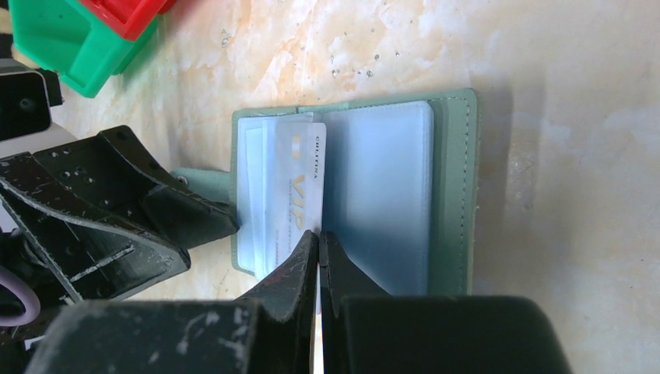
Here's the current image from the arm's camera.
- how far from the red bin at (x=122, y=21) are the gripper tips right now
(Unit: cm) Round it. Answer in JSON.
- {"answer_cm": 23}
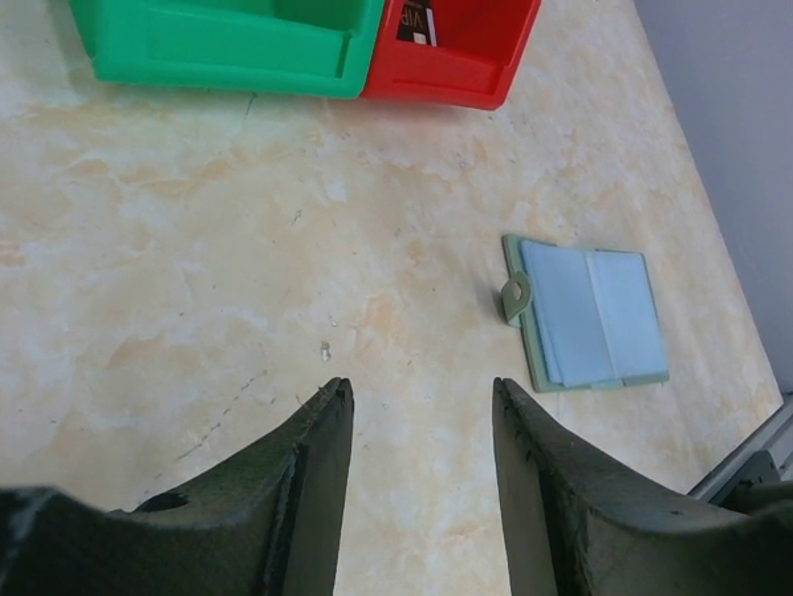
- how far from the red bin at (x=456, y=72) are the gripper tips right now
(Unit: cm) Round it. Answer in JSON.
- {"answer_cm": 24}
